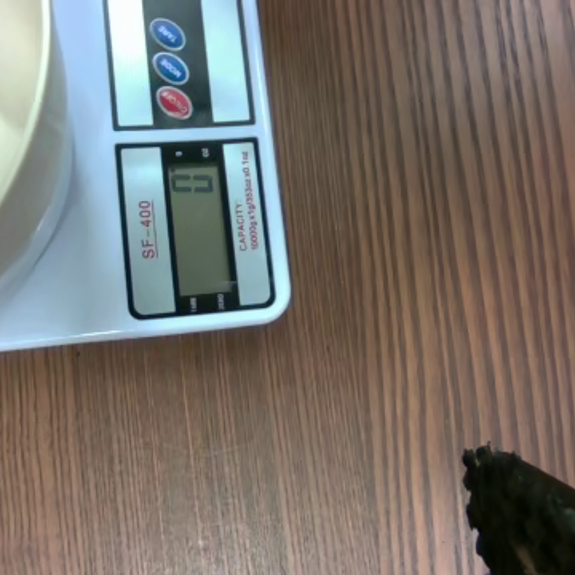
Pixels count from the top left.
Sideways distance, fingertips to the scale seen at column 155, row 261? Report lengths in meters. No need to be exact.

left by 0.03

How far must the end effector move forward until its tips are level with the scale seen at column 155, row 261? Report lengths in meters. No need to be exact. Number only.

0.11

